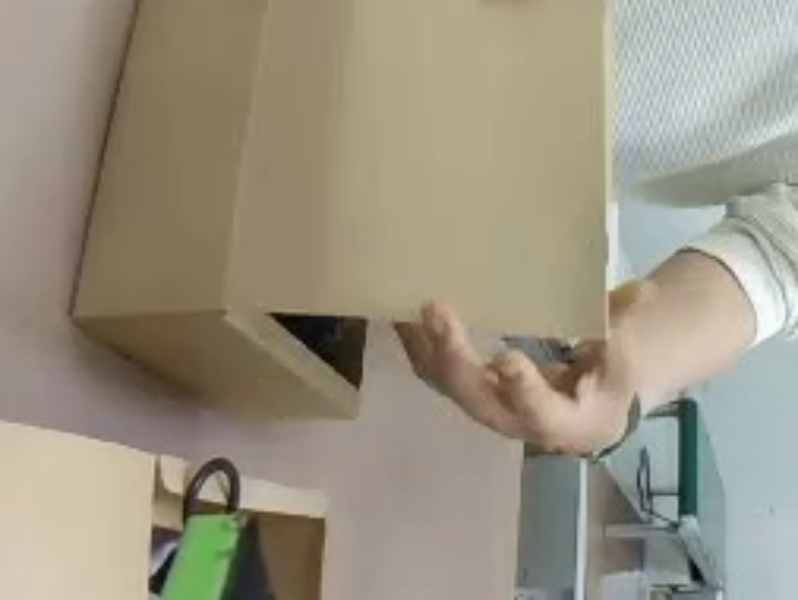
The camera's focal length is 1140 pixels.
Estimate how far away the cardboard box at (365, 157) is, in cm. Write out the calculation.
Physical size ~ 26.2 cm
Endpoints: (106, 151), (607, 164)
Size in pixels = sqrt((607 - 106)**2 + (164 - 151)**2) = 501 px
Depth = focal length * physical size / size in pixels = 1140 * 26.2 / 501 = 59.6 cm
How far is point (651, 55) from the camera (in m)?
0.897
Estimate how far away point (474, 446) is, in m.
1.174
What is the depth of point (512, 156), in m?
0.589
